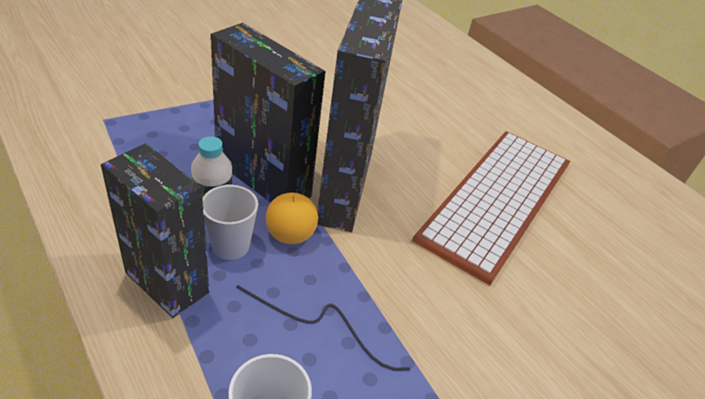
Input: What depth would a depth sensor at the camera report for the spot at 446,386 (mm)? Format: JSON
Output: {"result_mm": 677}
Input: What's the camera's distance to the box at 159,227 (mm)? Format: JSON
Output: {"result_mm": 582}
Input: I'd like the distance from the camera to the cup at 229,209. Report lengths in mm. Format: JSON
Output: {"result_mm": 779}
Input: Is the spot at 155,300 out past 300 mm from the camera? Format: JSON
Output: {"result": true}
